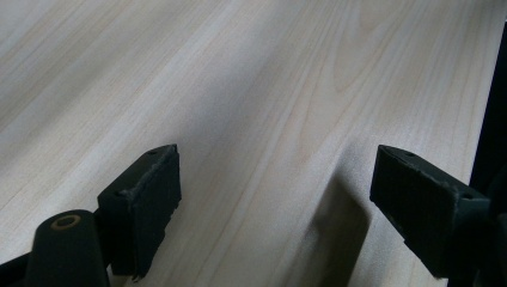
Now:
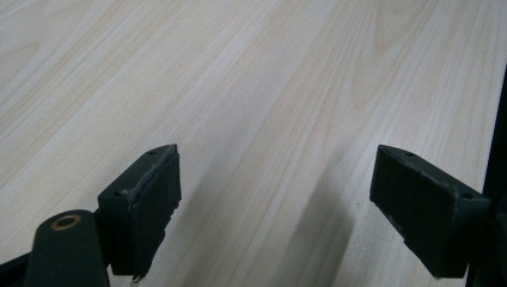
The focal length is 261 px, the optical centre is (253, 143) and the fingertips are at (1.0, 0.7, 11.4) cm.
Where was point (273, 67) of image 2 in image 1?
[249, 49]
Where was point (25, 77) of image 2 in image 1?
out of view
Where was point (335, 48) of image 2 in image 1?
[317, 27]
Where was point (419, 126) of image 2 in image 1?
[404, 110]
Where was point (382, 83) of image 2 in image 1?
[366, 64]
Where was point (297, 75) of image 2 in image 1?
[274, 58]
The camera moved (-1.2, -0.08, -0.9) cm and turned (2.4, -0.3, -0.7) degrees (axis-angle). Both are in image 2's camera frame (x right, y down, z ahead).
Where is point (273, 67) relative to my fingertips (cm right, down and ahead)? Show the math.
Match in image 1: (249, 49)
Lens distortion: small
Corrected for the turn = (249, 49) rotated by (-2.4, 0.3, 0.7) degrees = (251, 61)
Disparity in x = 251 − 273 = -22 px
Pixels from centre = 251 − 253 = -2 px
Depth = (focal length × move right − pixels from centre × move ahead) ÷ disparity = (261 × (-1.2) − (-2) × (-0.9)) ÷ (-22) = (-313.2 − 1.8) ÷ (-22) = -315 ÷ (-22) = 14.3 cm
Right of the camera = (x − centre x) × depth ÷ focal length = (273 − 253) × 14.3 ÷ 261 = 1.1 cm
Down from the camera = (y − centre y) × depth ÷ focal length = (67 − 143) × 14.3 ÷ 261 = -4.2 cm
Offset = (right, down, depth) − fingertips = (1.1, -4.2, 14.3) − (1.0, 0.7, 11.4) = (0.1, -4.9, 2.9) cm
Would the fingertips close on that exact spot? no
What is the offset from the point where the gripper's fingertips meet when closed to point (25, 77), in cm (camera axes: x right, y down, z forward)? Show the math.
Match in image 1: out of view, so can't triangulate
Depth ≈ 13.5 cm
Right of the camera = (x − centre x) × depth ÷ focal length = (25 − 253) × 13.5 ÷ 261 = -11.8 cm
Down from the camera = (y − centre y) × depth ÷ focal length = (77 − 143) × 13.5 ÷ 261 = -3.4 cm
Offset = (right, down, depth) − fingertips = (-11.8, -3.4, 13.5) − (1.0, 0.7, 11.4) = (-12.8, -4.1, 2.1) cm
Would the fingertips close on that exact spot? no
